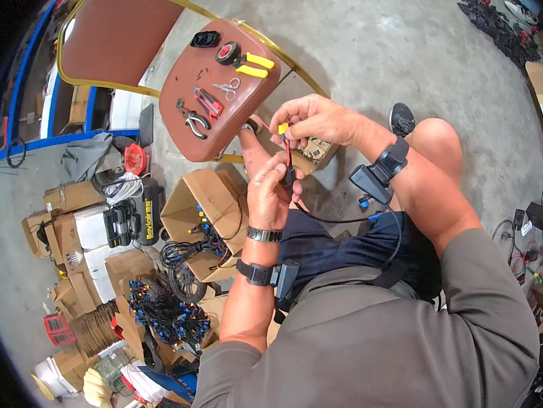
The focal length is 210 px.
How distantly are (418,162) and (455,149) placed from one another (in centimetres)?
10.2

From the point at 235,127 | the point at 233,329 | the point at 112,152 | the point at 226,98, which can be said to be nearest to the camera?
the point at 233,329

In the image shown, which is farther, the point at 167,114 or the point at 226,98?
the point at 167,114

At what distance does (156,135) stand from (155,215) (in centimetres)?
57.9

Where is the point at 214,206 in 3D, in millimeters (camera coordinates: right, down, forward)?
(-225, 8, 798)

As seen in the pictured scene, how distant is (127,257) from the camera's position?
4.681 ft

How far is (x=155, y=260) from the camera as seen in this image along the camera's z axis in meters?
1.57

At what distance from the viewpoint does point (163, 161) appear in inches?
53.33

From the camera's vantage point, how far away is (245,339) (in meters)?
0.31

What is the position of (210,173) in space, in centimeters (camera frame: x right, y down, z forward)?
(-26.6, -13.4, 87.5)

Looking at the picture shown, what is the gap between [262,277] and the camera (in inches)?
13.22

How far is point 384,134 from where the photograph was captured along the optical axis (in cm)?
24.6

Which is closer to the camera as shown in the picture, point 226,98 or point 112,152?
point 226,98

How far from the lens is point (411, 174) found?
237 millimetres

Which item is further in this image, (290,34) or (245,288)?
(290,34)

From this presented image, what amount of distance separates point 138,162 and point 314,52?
1369 mm

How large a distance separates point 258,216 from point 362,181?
17.0 cm

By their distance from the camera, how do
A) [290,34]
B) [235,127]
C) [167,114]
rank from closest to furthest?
[235,127]
[167,114]
[290,34]

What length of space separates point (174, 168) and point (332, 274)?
1.28m

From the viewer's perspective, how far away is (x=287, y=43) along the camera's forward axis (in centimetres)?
75.2

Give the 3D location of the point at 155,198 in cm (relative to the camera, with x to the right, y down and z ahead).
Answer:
(-80.4, -4.3, 128.7)

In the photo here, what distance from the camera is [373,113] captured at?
26.60 inches

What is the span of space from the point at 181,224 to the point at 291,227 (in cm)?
69.8
